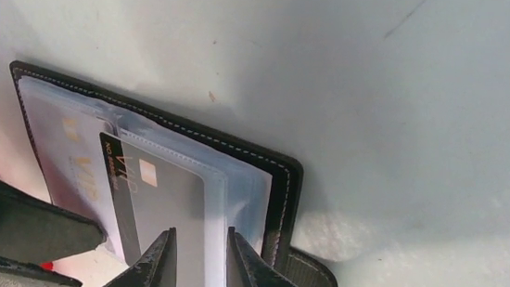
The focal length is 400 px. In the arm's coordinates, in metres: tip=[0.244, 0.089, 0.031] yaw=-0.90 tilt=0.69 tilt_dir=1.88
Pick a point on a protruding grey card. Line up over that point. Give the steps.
Protruding grey card: pixel (174, 213)
Where the gripper would land: (217, 224)
Offset right in the image ≈ -0.021 m
Offset up in the image ≈ -0.005 m, after correcting for the viewing angle (in raw pixels, the point is above the landing spot)
Image right, in the arm's axes = (cos(yaw), sin(yaw)) = (cos(-0.90), sin(-0.90)) = (0.622, -0.783)
Image up, in the arm's axes = (-sin(yaw), cos(yaw)) = (0.783, 0.622)
Move = offset right × image right + offset up × image up = -0.021 × (0.622, -0.783) + (-0.005) × (0.783, 0.622) = (-0.017, 0.013) m
Goal = tip + move = (0.244, 0.089) + (-0.017, 0.013) = (0.227, 0.102) m
Distance to move = √((-0.017)² + 0.013²) = 0.021 m
Lined up already (within 0.02 m)? 0.021 ≥ 0.02, so no
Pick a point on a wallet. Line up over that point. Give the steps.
Wallet: pixel (286, 189)
Where the gripper would land: (217, 224)
Offset right in the image ≈ 0.024 m
Offset up in the image ≈ 0.023 m
Image right, in the arm's axes = (cos(yaw), sin(yaw)) = (cos(-0.90), sin(-0.90)) = (0.622, -0.783)
Image up, in the arm's axes = (-sin(yaw), cos(yaw)) = (0.783, 0.622)
Move = offset right × image right + offset up × image up = 0.024 × (0.622, -0.783) + 0.023 × (0.783, 0.622) = (0.033, -0.004) m
Goal = tip + move = (0.244, 0.089) + (0.033, -0.004) = (0.277, 0.085) m
Distance to move = √(0.033² + (-0.004)²) = 0.033 m
Lined up already (within 0.02 m)? 0.033 ≥ 0.02, so no
